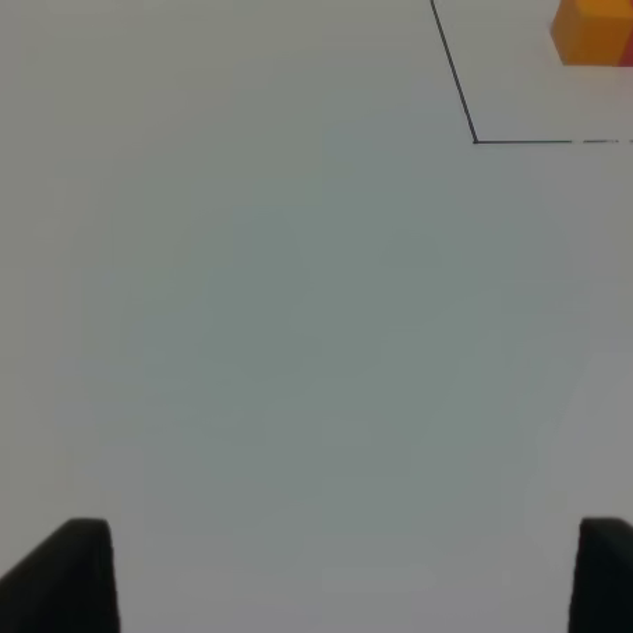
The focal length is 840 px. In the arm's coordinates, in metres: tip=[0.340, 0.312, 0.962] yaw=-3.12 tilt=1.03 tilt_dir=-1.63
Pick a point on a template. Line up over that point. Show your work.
Template: pixel (538, 105)
Going straight down, the gripper lands: below the image
Gap right in the image ~ 0.139 m
Gap up in the image ~ 0.330 m
Image right, in the arm's axes = (cos(yaw), sin(yaw)) = (cos(-3.12), sin(-3.12)) = (-1.000, -0.022)
Image up, in the arm's axes = (-sin(yaw), cos(yaw)) = (0.022, -1.000)
Move = gap right * image right + gap up * image up = 0.139 * (-1.000, -0.022) + 0.330 * (0.022, -1.000) = (-0.132, -0.333) m
Goal = tip + move = (0.340, 0.312) + (-0.132, -0.333) = (0.208, -0.021) m
Length of the move = sqrt((-0.132)**2 + (-0.333)**2) = 0.358 m
Lined up before the move (within 0.02 m)? 0.358 >= 0.02, so no
